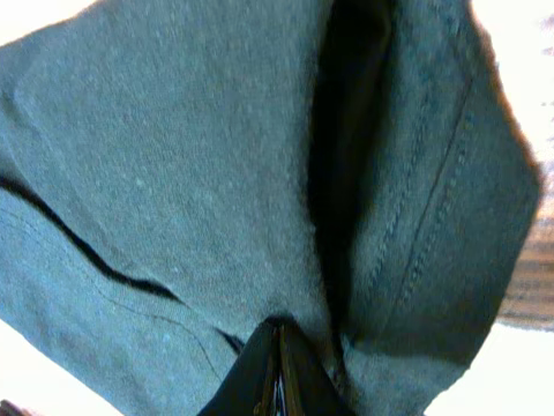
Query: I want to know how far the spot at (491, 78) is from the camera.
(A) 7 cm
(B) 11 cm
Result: A
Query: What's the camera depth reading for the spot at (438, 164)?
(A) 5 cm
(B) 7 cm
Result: B
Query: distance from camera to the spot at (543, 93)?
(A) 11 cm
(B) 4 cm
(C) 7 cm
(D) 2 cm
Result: C
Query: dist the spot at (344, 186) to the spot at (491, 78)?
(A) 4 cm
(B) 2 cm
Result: A
